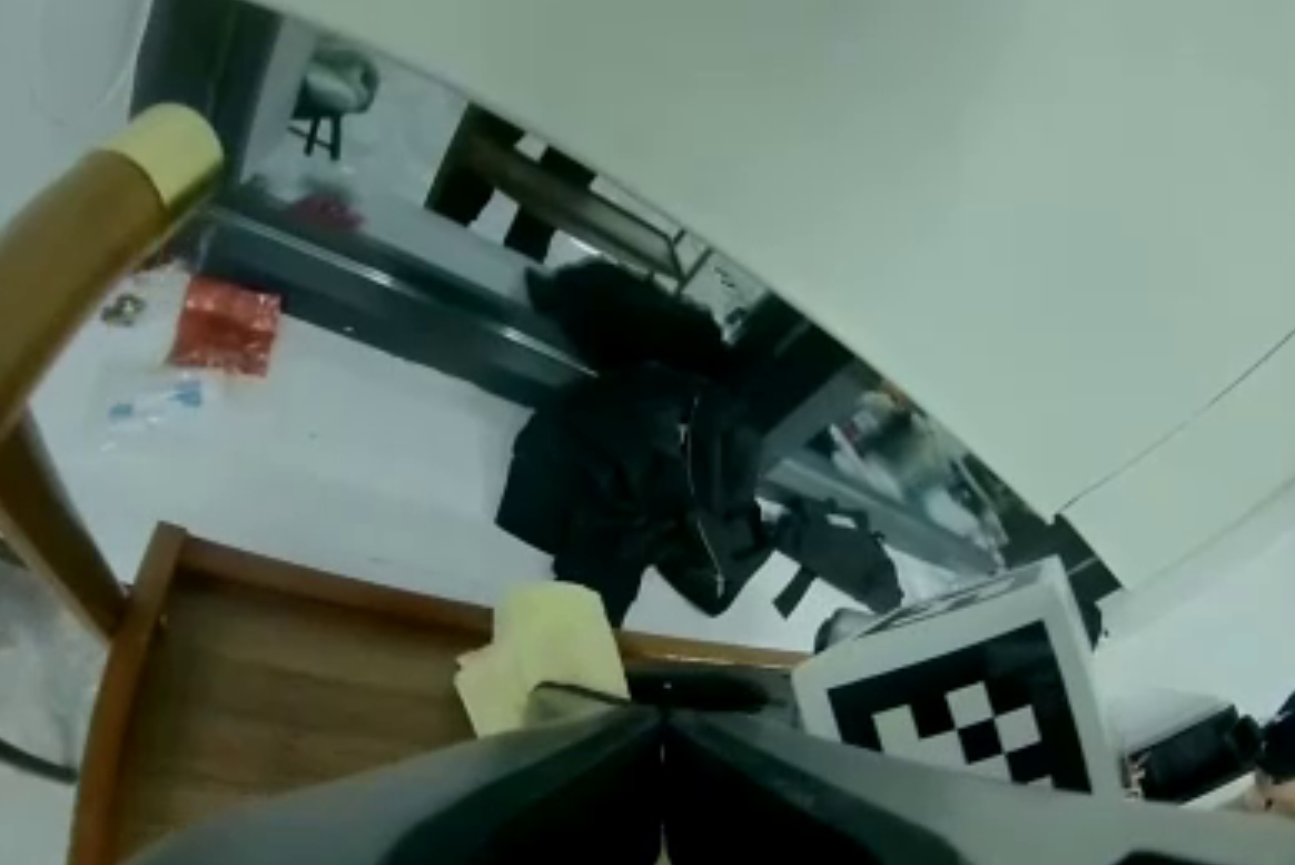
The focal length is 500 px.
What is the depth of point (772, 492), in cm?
97.8
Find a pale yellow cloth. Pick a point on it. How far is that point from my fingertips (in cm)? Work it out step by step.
Where the fingertips would meet: pixel (683, 703), depth ≈ 11.0 cm
Pale yellow cloth: pixel (549, 629), depth ≈ 20.0 cm
Ahead = object depth - fingertip depth = 20.0 - 11.0 = 9.0 cm
Right of the fingertips ≈ -4.9 cm
Down from the fingertips ≈ 1.2 cm
Distance = √(ahead² + right² + down²) = √(9.0² + (-4.9)² + 1.2²) = 10.3 cm
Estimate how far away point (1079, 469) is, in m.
0.890
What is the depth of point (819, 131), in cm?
39.6
